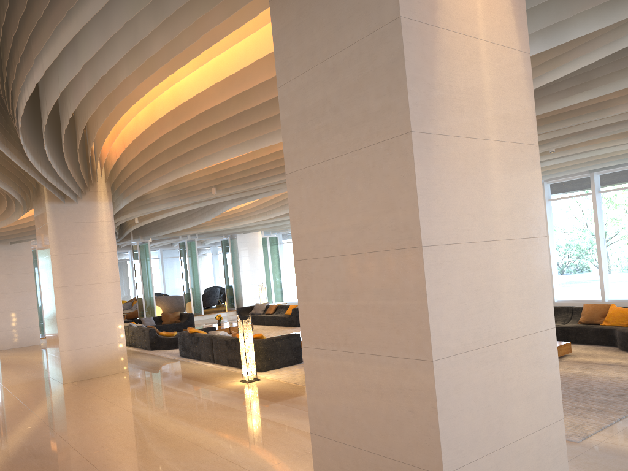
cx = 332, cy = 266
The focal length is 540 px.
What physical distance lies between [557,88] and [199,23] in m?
4.39

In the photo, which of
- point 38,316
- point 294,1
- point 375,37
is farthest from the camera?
point 38,316

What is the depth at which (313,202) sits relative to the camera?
12.1 feet

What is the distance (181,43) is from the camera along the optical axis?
4829 millimetres

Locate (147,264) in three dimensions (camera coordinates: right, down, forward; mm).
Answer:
(-7454, -91, 21873)

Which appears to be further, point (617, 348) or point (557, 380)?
point (617, 348)

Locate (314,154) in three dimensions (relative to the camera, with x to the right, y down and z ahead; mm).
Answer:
(-124, -754, 3638)

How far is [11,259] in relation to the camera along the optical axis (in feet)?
60.5

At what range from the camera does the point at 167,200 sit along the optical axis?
40.9ft

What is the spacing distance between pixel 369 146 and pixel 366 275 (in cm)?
77

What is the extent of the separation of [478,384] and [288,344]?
7.10 metres

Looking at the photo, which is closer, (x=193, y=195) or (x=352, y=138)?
(x=352, y=138)

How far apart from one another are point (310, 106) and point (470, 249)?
4.70 feet

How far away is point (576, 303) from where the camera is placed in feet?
47.3

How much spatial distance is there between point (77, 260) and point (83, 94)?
6.31 m

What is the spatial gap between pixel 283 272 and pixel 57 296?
1556 centimetres

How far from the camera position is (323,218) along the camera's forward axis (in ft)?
11.9

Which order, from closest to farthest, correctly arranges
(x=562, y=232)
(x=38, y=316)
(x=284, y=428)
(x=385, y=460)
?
(x=385, y=460)
(x=284, y=428)
(x=562, y=232)
(x=38, y=316)

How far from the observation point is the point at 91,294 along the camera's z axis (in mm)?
10923

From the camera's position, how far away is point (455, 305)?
3.09 metres

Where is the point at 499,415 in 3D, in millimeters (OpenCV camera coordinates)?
(1006, 897, 3283)

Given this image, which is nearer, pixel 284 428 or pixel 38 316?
pixel 284 428

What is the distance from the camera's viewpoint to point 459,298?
3.11 metres
